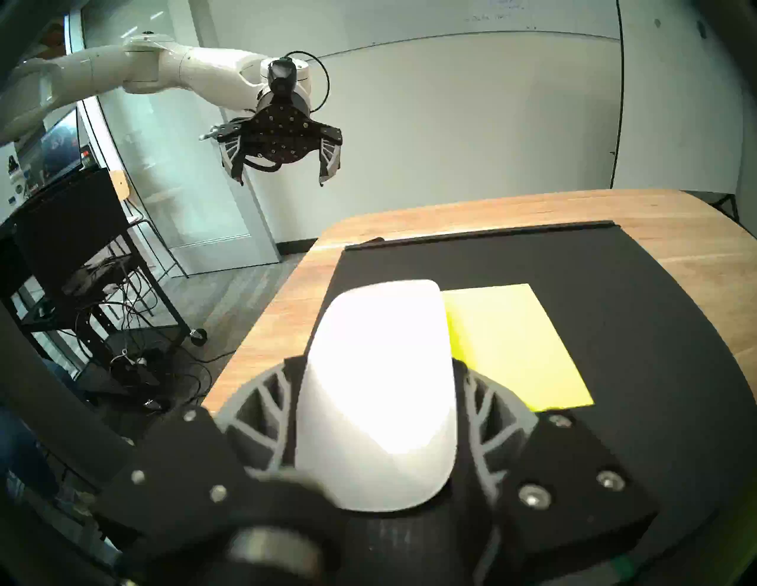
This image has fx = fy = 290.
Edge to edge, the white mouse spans 0.052m.
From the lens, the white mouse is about 0.093m away.
